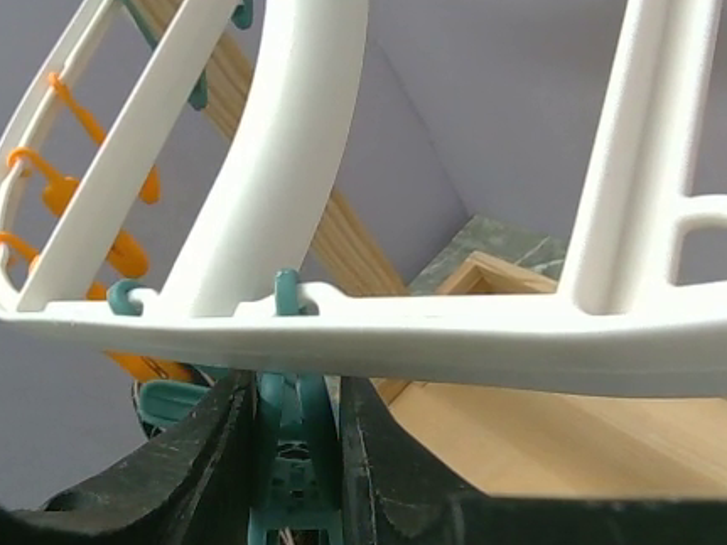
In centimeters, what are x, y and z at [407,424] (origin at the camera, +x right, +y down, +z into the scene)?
(4.2, 14.7, 64.0)

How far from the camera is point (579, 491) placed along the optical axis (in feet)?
1.671

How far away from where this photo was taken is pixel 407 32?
2.187ft

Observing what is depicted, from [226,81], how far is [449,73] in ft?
0.903

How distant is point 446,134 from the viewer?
0.745 metres

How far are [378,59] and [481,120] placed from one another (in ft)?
0.433

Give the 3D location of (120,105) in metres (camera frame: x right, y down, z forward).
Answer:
(-0.215, -0.147, 0.578)

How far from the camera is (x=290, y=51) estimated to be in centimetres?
16.0

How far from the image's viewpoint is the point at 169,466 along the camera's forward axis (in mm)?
86

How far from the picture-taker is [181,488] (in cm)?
7.8

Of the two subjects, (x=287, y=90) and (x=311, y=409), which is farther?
(x=287, y=90)

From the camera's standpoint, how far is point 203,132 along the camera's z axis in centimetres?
62.7

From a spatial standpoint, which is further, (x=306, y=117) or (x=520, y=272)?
(x=520, y=272)

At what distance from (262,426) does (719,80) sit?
17.54 inches

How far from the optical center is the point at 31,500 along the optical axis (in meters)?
0.626

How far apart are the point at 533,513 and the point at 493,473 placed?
0.556 metres

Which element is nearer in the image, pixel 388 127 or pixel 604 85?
pixel 604 85

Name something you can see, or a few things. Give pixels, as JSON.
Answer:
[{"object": "hanger", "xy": [493, 341]}, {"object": "teal peg", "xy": [290, 488]}]
